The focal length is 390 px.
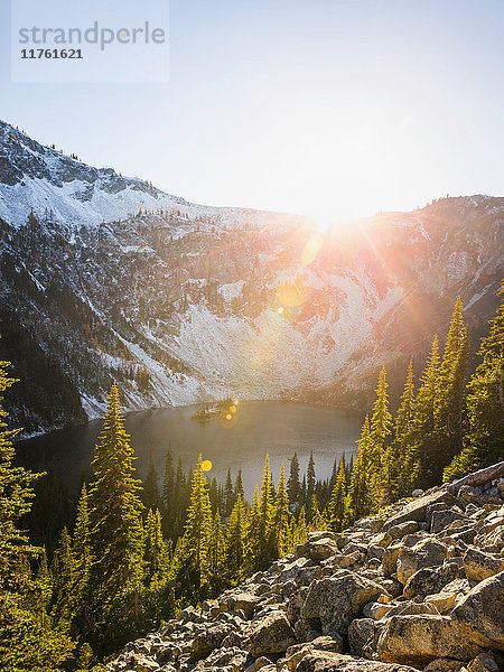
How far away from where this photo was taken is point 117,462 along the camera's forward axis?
22.9m

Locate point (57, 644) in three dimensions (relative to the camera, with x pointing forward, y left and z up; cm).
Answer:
(1548, 773, -1227)

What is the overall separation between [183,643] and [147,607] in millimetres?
17919

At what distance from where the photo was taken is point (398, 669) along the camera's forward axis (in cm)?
549

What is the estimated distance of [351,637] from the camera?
7.37 meters

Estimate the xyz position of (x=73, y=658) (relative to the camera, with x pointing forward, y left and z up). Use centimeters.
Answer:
(2134, 979, -1765)

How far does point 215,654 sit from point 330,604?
483 centimetres

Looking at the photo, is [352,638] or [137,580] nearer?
[352,638]

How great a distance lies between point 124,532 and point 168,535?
40.9 metres

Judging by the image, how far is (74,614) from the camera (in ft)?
88.0

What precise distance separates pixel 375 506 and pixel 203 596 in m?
16.7

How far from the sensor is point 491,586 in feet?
18.1

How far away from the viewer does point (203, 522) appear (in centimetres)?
3428

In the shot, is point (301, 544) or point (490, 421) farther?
point (490, 421)

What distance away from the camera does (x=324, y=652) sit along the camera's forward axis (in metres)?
6.94

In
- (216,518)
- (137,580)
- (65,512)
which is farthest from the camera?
(65,512)

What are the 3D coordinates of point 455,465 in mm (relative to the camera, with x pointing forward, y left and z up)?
(21766, -11363, -7231)

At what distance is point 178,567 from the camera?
36.7 m

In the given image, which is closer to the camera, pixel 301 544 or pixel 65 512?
pixel 301 544

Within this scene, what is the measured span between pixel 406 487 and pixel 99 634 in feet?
77.5

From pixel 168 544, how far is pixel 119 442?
3334 centimetres

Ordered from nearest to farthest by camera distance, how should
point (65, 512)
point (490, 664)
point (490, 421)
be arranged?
point (490, 664)
point (490, 421)
point (65, 512)

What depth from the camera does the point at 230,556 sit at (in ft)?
118
